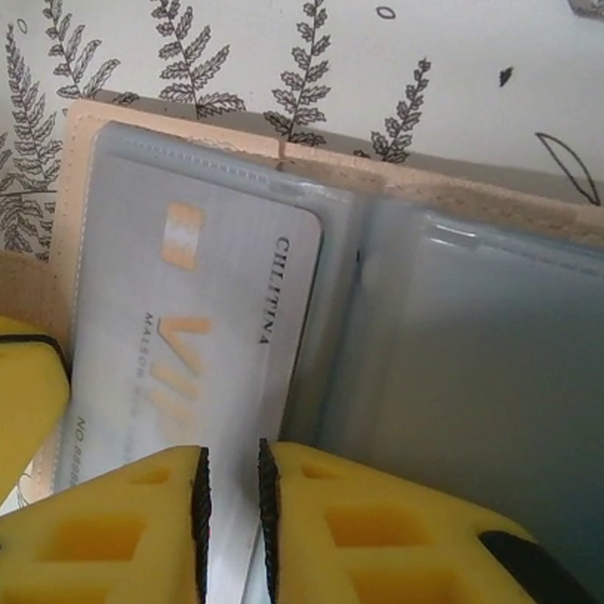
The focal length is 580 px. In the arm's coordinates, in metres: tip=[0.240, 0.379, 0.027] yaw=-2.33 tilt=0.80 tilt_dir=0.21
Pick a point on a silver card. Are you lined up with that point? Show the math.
Silver card: at (179, 326)
Going straight down, the gripper lands at: (252, 461)
Offset right in the image ~ -0.015 m
Offset up in the image ~ 0.022 m
Image right, in the arm's axes = (cos(yaw), sin(yaw)) = (cos(-2.33), sin(-2.33)) = (-0.688, -0.725)
Image up, in the arm's axes = (-sin(yaw), cos(yaw)) = (0.725, -0.688)
Move = offset right * image right + offset up * image up = -0.015 * (-0.688, -0.725) + 0.022 * (0.725, -0.688) = (0.026, -0.004) m
New position = tip + move = (0.240, 0.379) + (0.026, -0.004) = (0.266, 0.375) m
Length of the move = sqrt(0.026**2 + (-0.004)**2) = 0.026 m
Lined up (within 0.02 m)? 0.026 >= 0.02, so no
